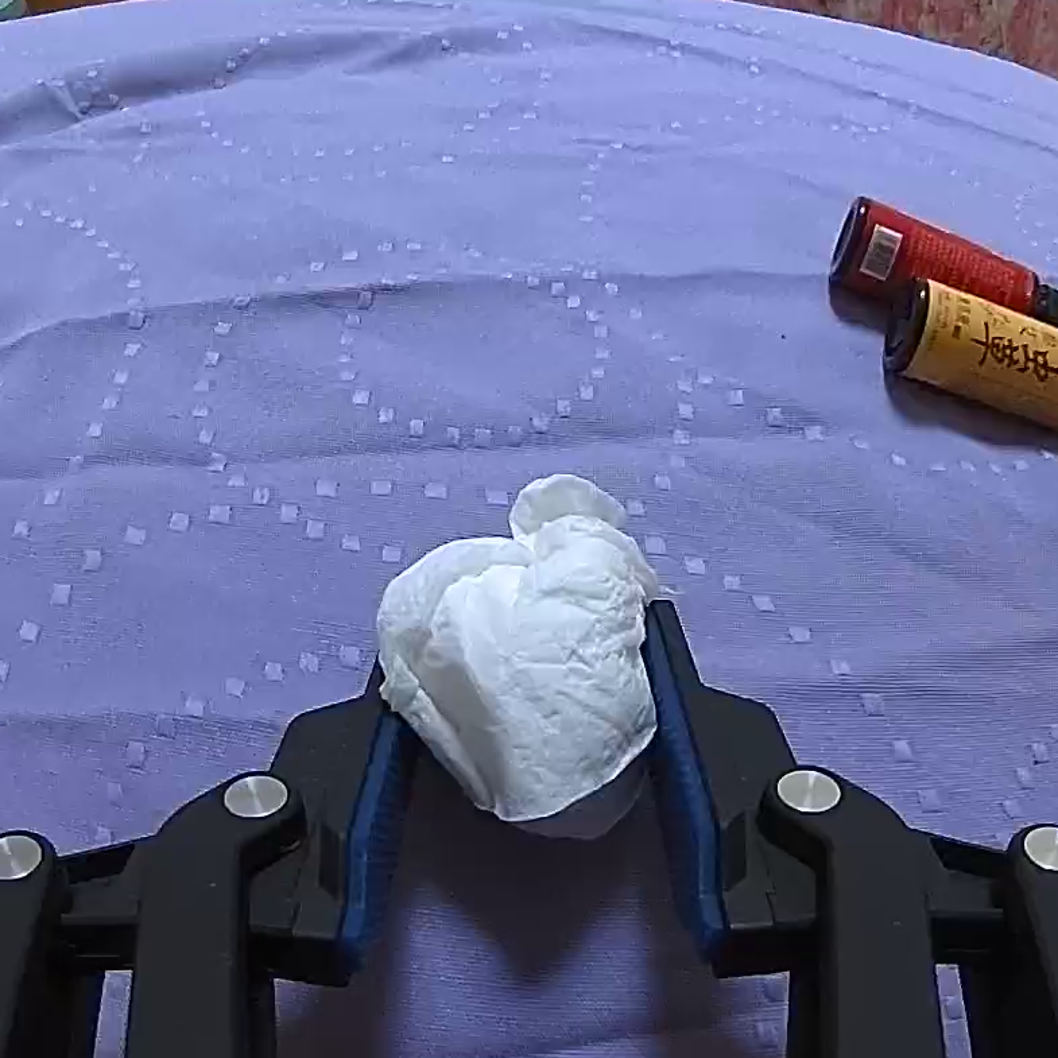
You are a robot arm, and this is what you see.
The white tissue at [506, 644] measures 1.2 in across.
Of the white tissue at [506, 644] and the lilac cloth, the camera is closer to the white tissue.
